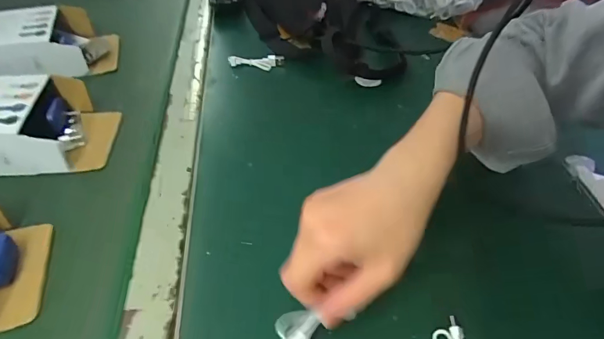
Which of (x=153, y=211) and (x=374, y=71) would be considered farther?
(x=374, y=71)

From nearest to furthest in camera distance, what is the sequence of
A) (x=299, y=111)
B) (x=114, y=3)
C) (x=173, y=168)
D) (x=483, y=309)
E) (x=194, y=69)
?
(x=483, y=309)
(x=173, y=168)
(x=299, y=111)
(x=194, y=69)
(x=114, y=3)

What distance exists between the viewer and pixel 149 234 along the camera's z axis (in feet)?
1.15

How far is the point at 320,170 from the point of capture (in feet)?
1.43

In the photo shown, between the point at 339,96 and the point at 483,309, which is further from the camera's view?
the point at 339,96

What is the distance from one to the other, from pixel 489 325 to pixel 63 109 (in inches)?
19.81

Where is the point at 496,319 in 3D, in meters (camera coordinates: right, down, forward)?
(0.174, 0.134, 0.350)

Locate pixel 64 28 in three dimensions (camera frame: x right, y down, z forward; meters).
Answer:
(-0.334, -0.199, 0.553)

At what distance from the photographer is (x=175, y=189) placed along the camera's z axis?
0.39 m

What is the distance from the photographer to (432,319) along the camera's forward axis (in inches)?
14.25

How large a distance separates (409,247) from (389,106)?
0.828ft

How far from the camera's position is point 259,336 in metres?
0.30

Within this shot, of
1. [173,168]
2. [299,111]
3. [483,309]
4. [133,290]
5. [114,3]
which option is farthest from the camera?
[114,3]

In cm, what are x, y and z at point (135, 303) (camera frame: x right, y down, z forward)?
(-13.2, 10.6, 31.0)

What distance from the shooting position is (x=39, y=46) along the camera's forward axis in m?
0.48

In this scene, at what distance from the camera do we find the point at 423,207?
0.896 feet

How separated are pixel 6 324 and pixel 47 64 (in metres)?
0.32

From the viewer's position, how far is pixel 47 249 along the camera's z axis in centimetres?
34.9

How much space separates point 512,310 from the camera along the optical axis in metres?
0.35

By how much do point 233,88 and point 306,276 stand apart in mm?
298

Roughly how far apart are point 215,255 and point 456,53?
28.8cm

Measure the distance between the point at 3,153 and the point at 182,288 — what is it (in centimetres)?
23.3

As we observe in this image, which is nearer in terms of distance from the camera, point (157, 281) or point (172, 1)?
point (157, 281)
